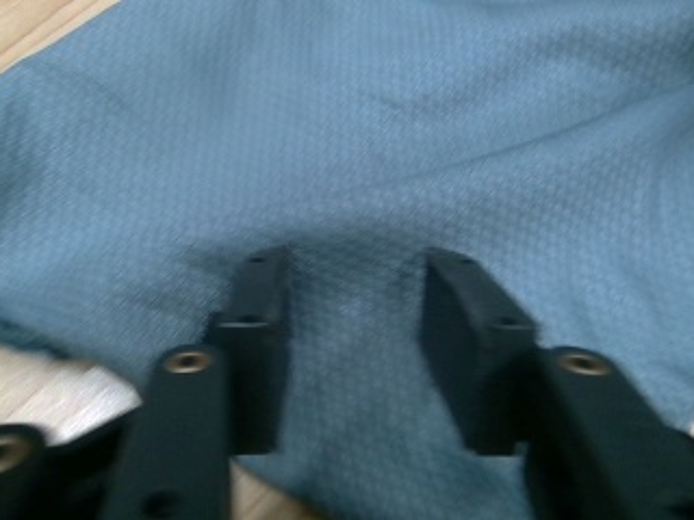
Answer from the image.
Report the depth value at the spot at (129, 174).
It's roughly 10.4 cm from the lens.
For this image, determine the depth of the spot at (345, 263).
About 9.7 cm from the camera.
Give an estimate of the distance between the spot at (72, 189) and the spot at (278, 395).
I'd say 6.7 cm.
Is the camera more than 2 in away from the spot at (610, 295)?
Yes
